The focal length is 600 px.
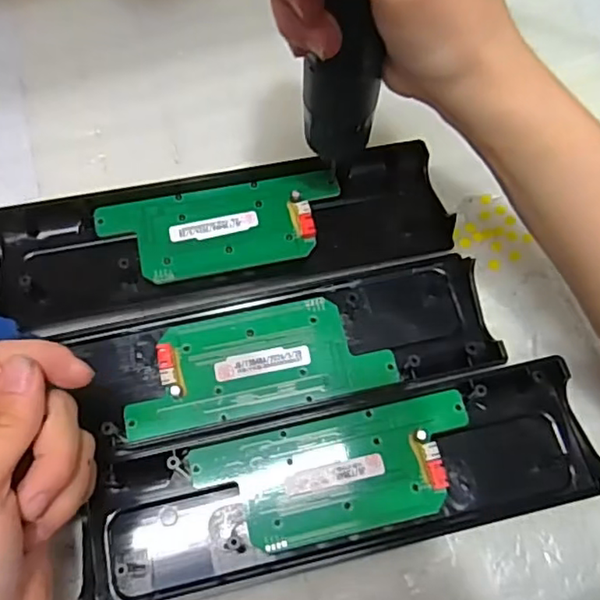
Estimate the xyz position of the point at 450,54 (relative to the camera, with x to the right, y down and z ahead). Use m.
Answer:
(0.052, -0.084, 0.207)

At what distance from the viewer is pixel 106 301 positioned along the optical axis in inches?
12.58

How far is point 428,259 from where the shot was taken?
0.340 m

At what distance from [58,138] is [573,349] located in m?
0.321

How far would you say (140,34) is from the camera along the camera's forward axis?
39.8 centimetres

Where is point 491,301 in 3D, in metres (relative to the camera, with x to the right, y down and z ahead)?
(0.107, 0.001, 0.339)

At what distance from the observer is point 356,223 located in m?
0.346

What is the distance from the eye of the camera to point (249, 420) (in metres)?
0.298

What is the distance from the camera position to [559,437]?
12.10 inches

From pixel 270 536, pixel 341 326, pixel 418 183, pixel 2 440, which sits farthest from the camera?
pixel 418 183

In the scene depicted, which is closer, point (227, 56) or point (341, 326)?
point (341, 326)

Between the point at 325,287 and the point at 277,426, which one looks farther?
the point at 325,287

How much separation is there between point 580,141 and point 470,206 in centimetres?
13.2

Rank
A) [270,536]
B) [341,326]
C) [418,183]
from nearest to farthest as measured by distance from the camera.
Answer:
[270,536], [341,326], [418,183]

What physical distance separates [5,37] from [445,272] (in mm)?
317

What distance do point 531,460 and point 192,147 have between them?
25.9 centimetres

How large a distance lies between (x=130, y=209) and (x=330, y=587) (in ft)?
0.729

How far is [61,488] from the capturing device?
0.736ft

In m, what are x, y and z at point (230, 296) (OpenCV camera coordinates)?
(-0.038, -0.002, 0.328)

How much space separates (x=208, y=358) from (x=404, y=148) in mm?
168

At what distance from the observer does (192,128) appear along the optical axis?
372 millimetres

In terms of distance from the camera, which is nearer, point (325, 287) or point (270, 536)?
point (270, 536)

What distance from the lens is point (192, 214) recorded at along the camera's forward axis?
338 mm
